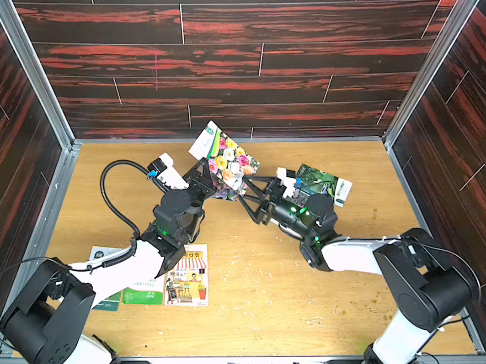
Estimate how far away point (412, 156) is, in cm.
112.8
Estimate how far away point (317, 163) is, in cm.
116.0
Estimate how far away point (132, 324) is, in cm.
83.9
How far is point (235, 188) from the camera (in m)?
0.816
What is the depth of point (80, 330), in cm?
46.0
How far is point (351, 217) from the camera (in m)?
1.015
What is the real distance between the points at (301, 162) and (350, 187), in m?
0.177
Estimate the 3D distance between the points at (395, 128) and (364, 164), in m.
0.186
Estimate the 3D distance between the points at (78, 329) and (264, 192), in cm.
44.8
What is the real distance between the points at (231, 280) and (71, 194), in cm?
58.5
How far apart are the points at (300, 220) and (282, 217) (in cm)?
5.0
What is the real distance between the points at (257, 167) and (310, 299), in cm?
36.9
